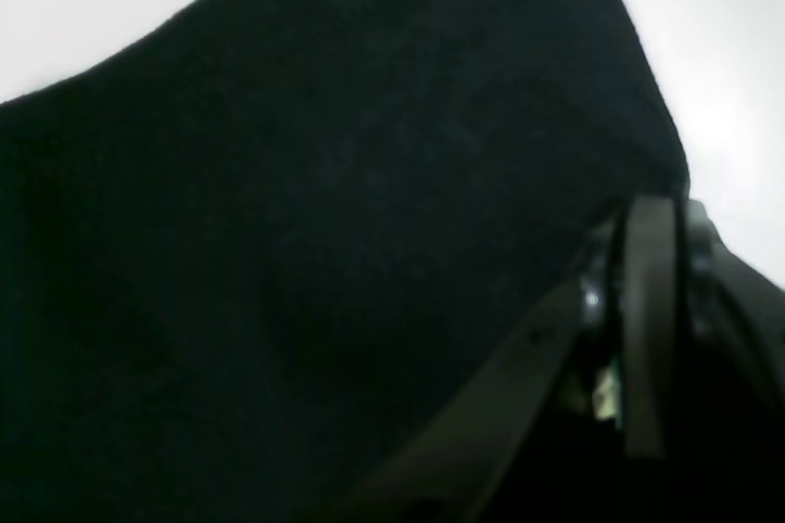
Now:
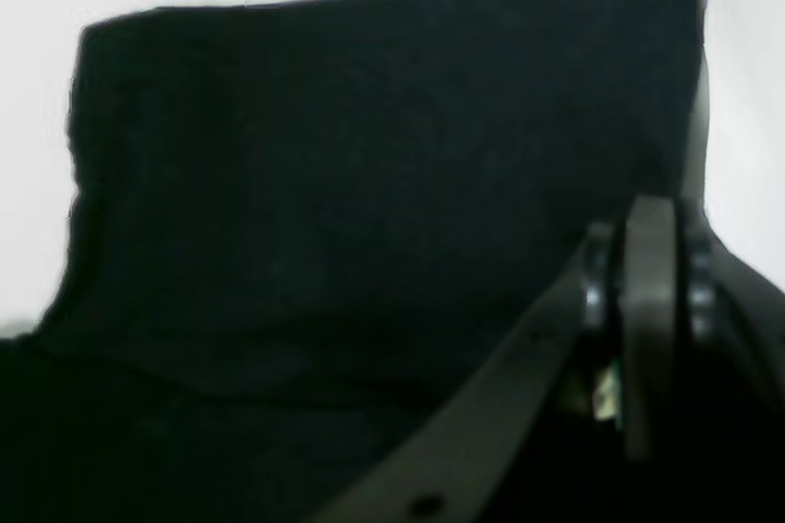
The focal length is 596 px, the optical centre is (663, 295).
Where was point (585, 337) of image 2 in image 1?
on the gripper
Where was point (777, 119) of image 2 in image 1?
out of view
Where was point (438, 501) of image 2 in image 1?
on the gripper
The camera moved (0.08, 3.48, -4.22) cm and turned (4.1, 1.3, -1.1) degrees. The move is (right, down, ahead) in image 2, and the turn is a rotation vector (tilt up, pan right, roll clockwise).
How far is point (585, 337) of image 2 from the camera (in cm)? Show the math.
Match in image 1: it moves with the camera, so can't triangulate
Depth by eye ≈ 9.2 cm
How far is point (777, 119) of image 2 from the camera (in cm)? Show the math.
Match in image 1: out of view, so can't triangulate
Depth by eye ≈ 17.8 cm
